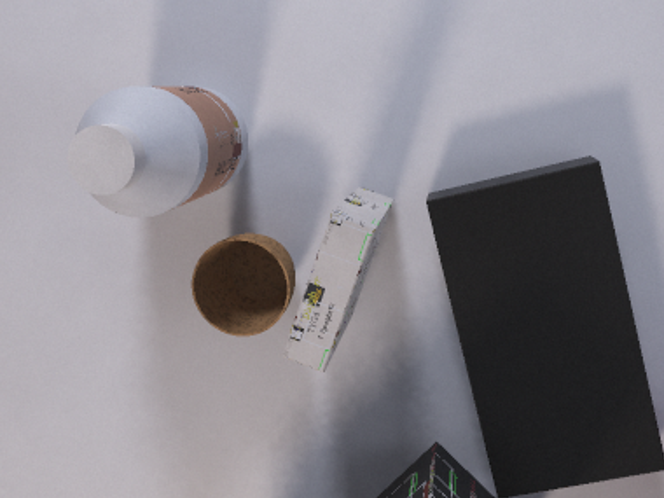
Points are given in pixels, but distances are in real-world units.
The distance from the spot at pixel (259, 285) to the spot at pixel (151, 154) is 13.8 centimetres.
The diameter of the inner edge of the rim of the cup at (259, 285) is 5.0 centimetres.
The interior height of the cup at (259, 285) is 4.4 centimetres.
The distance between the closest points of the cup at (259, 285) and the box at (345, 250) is 1.1 centimetres.
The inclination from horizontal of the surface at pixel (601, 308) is 0°.
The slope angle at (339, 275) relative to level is 0°.
